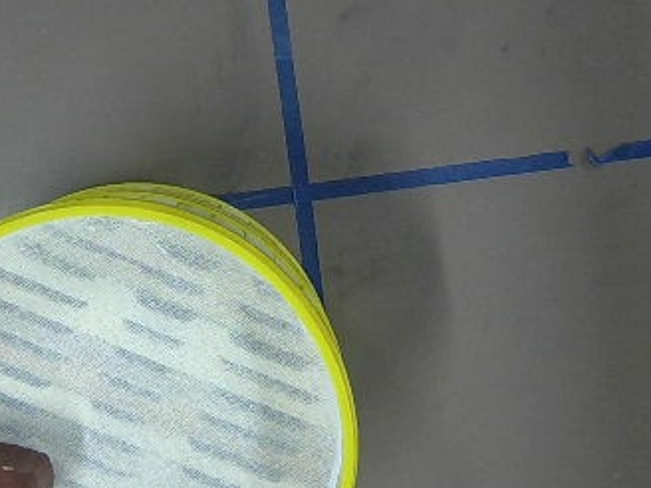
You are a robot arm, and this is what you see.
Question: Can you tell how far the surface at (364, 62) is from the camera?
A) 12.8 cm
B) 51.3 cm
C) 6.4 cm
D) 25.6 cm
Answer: B

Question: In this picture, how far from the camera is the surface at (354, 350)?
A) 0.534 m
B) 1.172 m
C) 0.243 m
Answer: A

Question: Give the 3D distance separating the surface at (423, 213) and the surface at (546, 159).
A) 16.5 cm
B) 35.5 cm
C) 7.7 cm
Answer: C

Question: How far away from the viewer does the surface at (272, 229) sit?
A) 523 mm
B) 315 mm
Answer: A

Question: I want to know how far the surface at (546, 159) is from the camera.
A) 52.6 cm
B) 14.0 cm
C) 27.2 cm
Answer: A

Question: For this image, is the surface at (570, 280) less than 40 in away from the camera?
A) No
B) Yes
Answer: B

